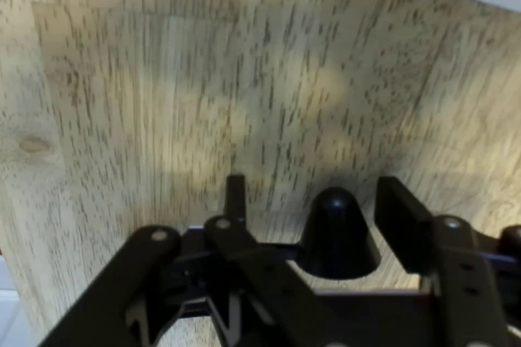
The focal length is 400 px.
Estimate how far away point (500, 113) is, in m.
0.15
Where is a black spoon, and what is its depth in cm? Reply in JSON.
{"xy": [337, 244], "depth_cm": 15.9}
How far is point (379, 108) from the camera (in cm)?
14.7
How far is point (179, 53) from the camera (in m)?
0.13
